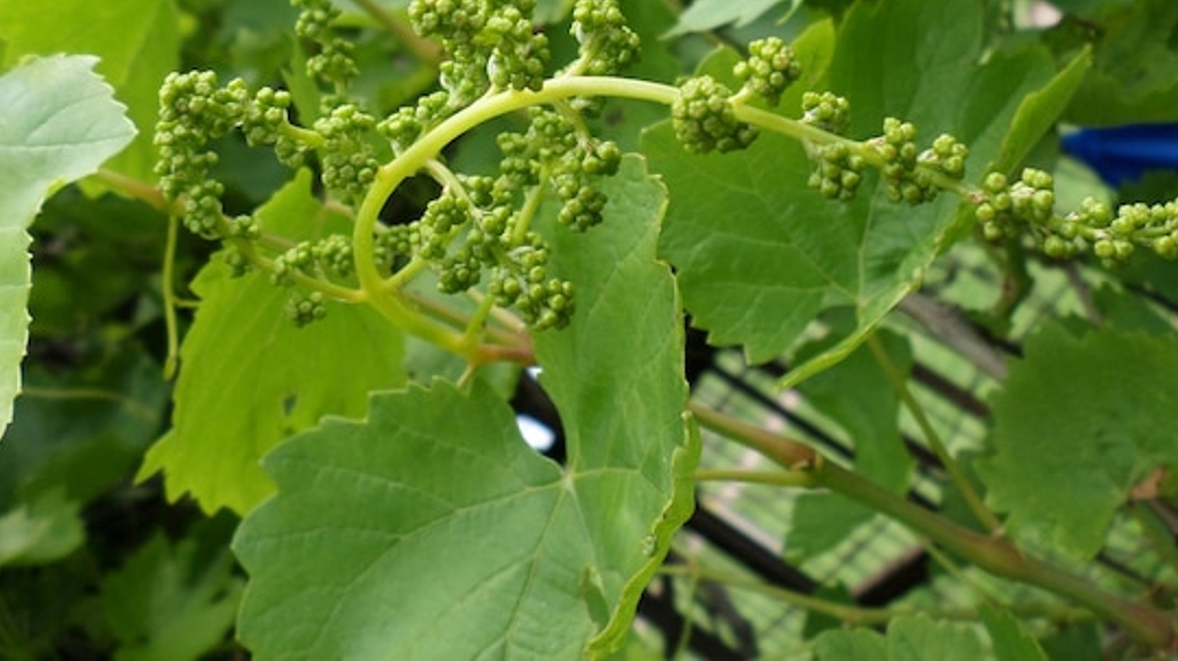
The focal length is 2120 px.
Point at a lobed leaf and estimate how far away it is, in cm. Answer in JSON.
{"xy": [871, 238], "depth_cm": 29.8}
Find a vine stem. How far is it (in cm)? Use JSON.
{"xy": [960, 537], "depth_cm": 30.0}
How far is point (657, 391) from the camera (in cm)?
25.2
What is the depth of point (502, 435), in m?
0.281
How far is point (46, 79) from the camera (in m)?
0.268
